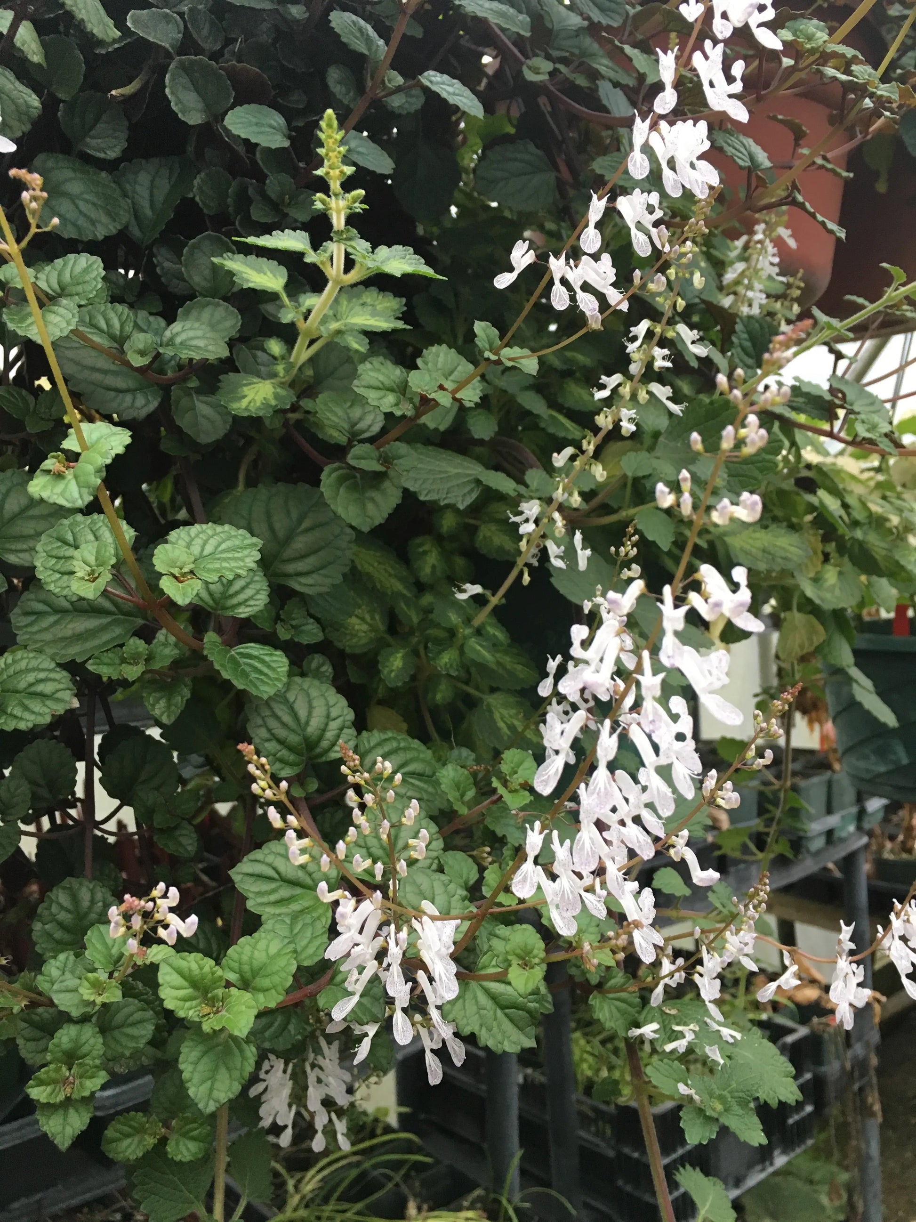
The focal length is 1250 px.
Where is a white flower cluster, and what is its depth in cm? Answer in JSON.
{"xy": [618, 793], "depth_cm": 37.2}
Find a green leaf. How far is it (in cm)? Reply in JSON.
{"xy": [293, 534], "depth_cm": 52.5}
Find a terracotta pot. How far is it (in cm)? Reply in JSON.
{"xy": [810, 185], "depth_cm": 75.3}
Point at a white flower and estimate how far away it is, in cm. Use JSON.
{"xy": [437, 950], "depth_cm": 40.6}
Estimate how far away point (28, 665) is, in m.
0.477
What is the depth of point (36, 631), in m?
0.477
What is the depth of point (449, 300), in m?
0.644
